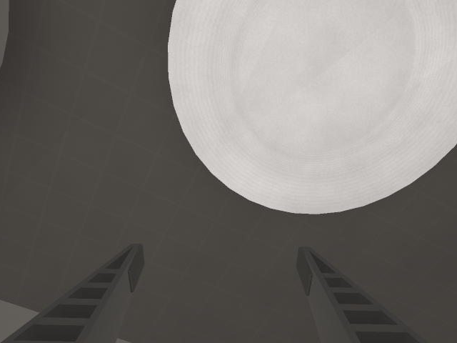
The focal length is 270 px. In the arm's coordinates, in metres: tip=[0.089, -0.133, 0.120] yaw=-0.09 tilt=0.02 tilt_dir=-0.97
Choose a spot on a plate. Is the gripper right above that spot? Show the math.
Plate: at (330, 91)
Where the gripper would land: (220, 191)
Offset right in the picture ≈ 0.058 m
Offset up in the picture ≈ 0.062 m
Picture right, in the arm's axes = (cos(yaw), sin(yaw)) = (cos(-0.09), sin(-0.09)) = (0.996, -0.090)
Picture up, in the arm's axes = (-sin(yaw), cos(yaw)) = (0.090, 0.996)
Move = offset right × picture right + offset up × picture up = 0.058 × (0.996, -0.090) + 0.062 × (0.090, 0.996) = (0.063, 0.057) m
Goal = tip + move = (0.089, -0.133) + (0.063, 0.057) = (0.152, -0.076) m
Distance to move = √(0.063² + 0.057²) = 0.085 m
Lined up (within 0.02 m)? 0.085 ≥ 0.02, so no
